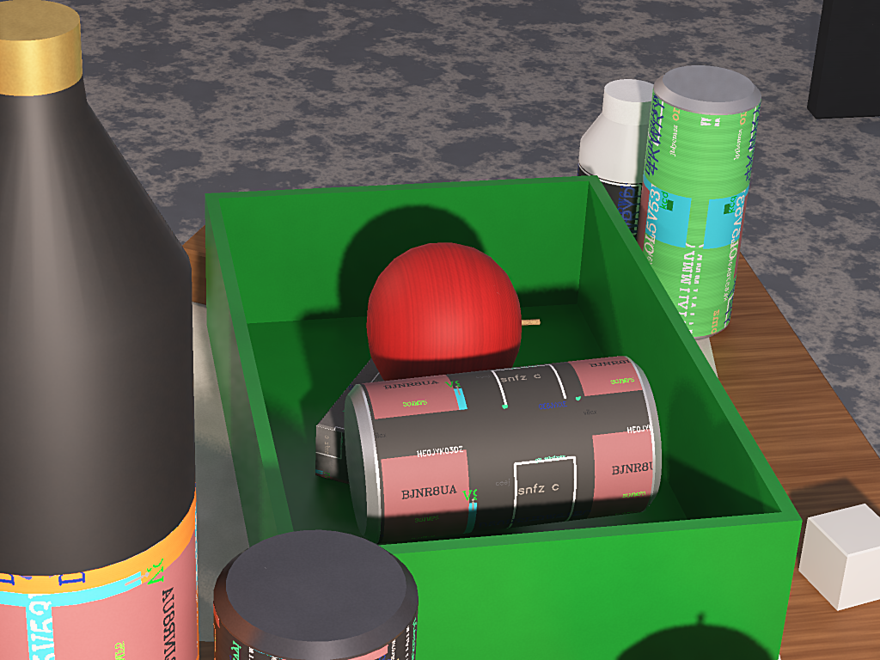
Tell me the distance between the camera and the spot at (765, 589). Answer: Approximately 30.5 inches
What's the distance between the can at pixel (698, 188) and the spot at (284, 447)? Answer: Approximately 9.5 inches
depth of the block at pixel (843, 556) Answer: Approximately 32.3 inches
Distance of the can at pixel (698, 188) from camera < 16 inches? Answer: No
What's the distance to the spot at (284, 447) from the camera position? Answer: Approximately 36.0 inches
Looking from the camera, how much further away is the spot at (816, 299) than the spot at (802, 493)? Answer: Approximately 70.6 inches
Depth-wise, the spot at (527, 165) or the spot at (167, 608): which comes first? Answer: The spot at (167, 608)
